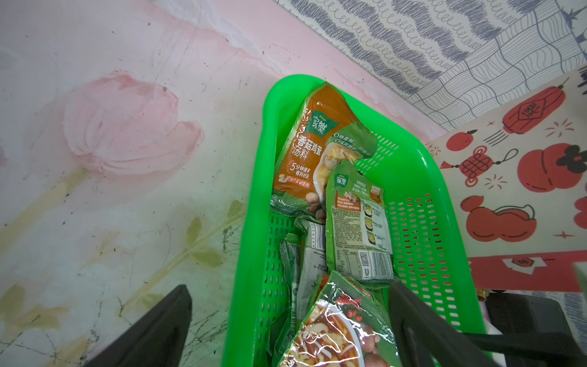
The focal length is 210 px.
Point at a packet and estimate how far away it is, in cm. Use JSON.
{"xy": [329, 138], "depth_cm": 25.8}
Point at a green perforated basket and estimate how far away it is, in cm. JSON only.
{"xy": [431, 264], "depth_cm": 25.2}
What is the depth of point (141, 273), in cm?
17.0
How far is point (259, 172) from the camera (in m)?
0.143
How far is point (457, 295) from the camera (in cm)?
22.5
